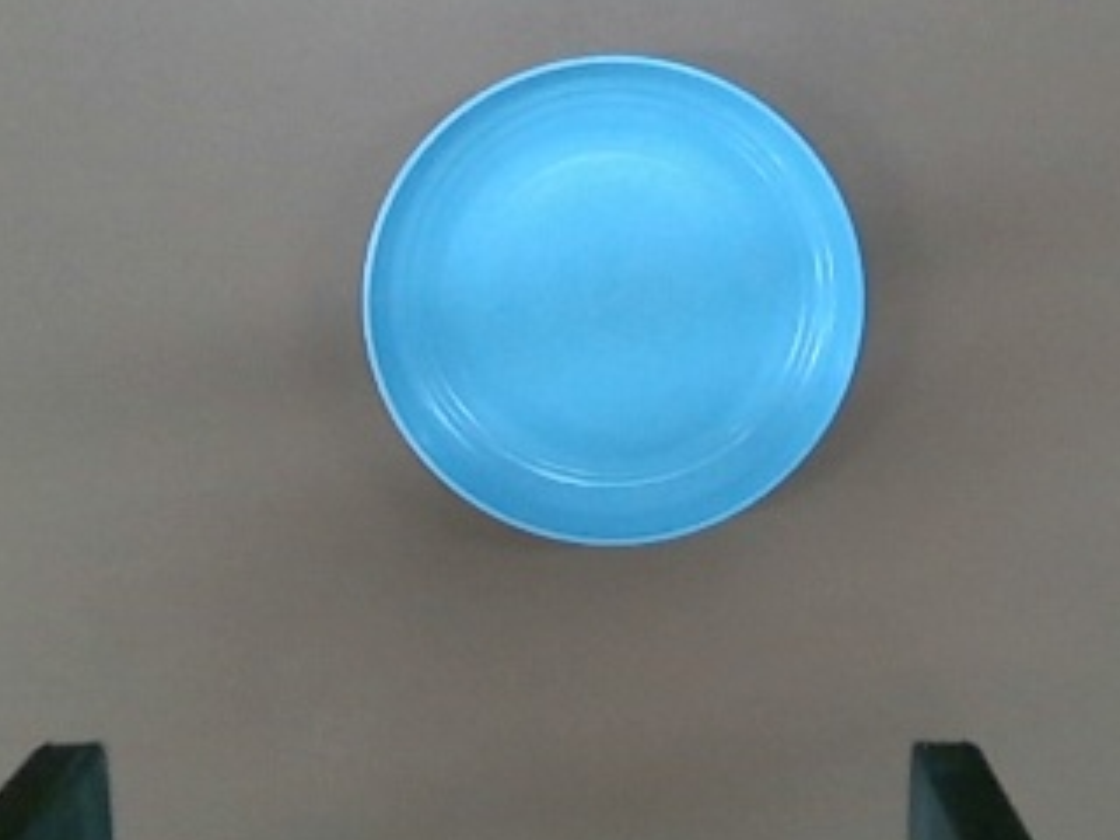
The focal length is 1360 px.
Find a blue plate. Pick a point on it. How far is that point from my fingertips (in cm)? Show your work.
Where the fingertips would meet: at (513, 773), depth ≈ 16.4 cm
Blue plate: at (614, 299), depth ≈ 55.4 cm
Ahead = object depth − fingertip depth = 55.4 − 16.4 = 39.0 cm
Right of the fingertips ≈ 1.7 cm
Down from the fingertips ≈ -4.6 cm
Straight-line distance = √(ahead² + right² + down²) = √(39.0² + 1.7² + (-4.6)²) = 39.3 cm
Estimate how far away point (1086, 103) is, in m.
0.550
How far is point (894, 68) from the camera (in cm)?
54.6
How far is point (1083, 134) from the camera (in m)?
0.553
